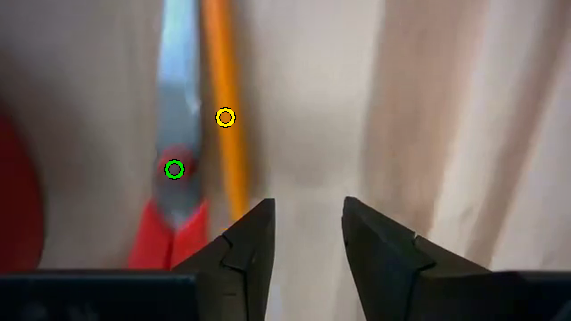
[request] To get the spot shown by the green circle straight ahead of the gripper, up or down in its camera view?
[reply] up
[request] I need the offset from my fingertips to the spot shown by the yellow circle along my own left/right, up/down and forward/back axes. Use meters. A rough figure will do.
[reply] left by 0.03, then up by 0.04, then forward by 0.00
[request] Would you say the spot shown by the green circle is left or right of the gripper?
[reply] left
